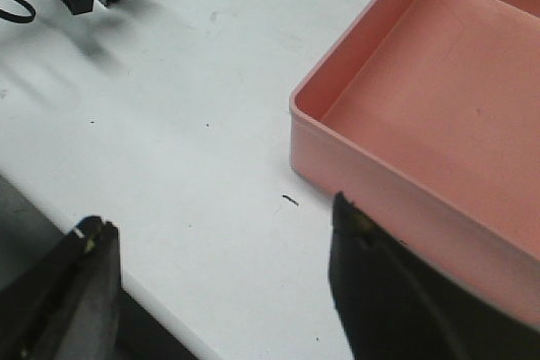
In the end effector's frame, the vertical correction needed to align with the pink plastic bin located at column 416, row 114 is 0.092 meters down.
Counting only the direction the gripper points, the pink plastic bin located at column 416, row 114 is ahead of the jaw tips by 0.332 meters.
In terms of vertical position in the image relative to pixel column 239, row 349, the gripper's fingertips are further up.
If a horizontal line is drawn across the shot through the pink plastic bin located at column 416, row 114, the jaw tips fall below it.
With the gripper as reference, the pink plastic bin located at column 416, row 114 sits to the right.
